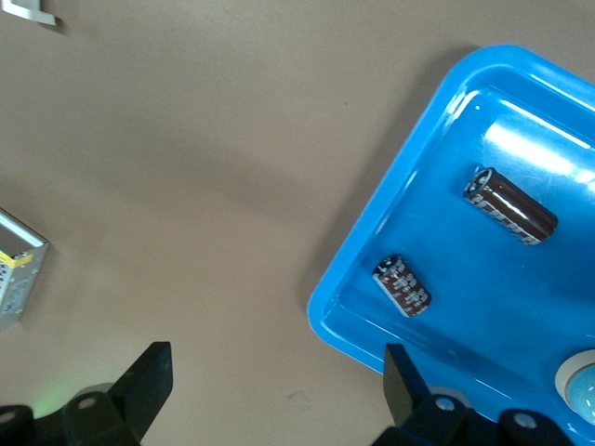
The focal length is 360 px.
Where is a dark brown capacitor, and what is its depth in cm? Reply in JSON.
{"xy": [490, 192], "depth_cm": 25.5}
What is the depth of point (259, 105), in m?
0.29
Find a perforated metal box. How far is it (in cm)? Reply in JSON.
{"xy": [23, 248], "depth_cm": 35.9}
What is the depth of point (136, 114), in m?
0.32
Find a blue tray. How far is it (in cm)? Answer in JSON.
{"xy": [509, 315], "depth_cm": 31.2}
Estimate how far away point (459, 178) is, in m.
0.28
